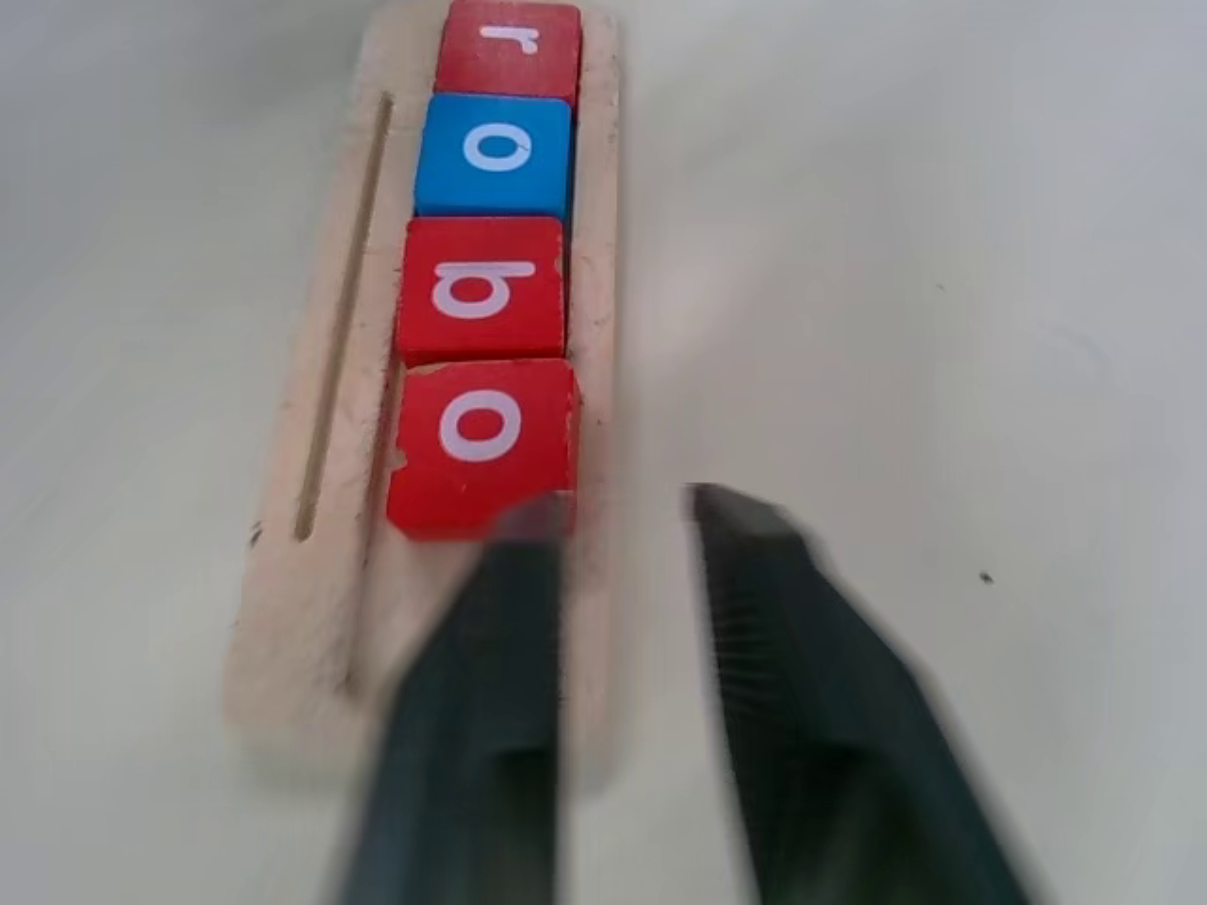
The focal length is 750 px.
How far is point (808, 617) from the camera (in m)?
0.070
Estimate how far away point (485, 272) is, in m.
0.136
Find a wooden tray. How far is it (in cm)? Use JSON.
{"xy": [346, 598], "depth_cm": 11.6}
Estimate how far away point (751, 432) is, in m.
0.142
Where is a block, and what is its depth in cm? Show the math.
Pixel: (487, 428)
Opposite edges: (400, 449), (576, 449)
Size in pixels = 576 - 400 = 176 px
Physical size ≈ 2.8 cm
Distance from the camera = focal length × physical size / size in pixels = 750 × 2.8 / 176 = 11.9 cm
